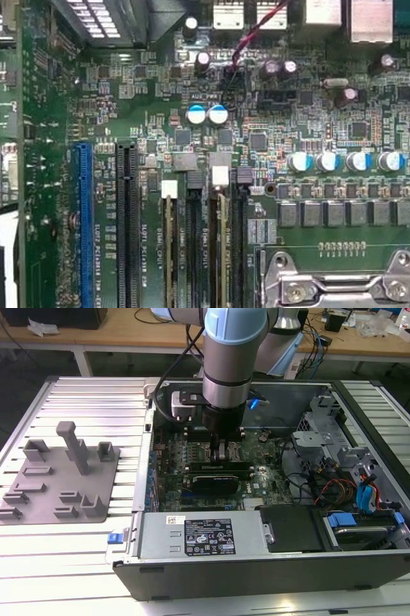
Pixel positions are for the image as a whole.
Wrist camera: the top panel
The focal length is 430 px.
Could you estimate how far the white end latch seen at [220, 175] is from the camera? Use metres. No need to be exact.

0.17

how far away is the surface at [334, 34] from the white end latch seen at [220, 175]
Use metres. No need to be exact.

0.07

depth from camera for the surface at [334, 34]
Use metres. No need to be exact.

0.18

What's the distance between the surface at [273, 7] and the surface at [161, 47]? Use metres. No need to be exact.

0.05

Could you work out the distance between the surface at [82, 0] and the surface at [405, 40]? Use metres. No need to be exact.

0.14

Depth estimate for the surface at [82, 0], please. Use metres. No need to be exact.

0.14

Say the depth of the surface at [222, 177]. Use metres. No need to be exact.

0.17

